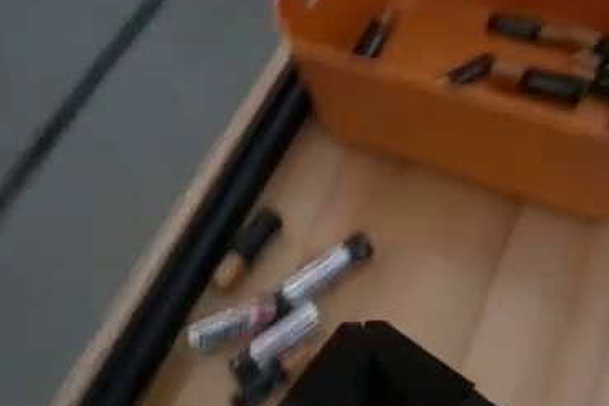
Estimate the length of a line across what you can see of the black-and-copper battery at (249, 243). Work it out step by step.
Real span ≈ 4.9 cm
Endpoints: (215, 288), (274, 212)
Span in the image = √((274 − 215)² + (288 − 212)²) = 96 px
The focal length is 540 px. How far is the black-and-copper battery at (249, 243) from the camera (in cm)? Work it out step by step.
Distance from the camera = focal length × real span ÷ span in the image = 540 × 4.9 ÷ 96 = 27.6 cm
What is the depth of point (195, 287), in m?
0.266
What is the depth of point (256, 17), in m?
1.538
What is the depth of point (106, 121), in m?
1.458
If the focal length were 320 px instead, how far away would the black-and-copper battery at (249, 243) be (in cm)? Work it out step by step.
Distance from the camera = focal length × real span ÷ span in the image = 320 × 4.9 ÷ 96 = 16.3 cm
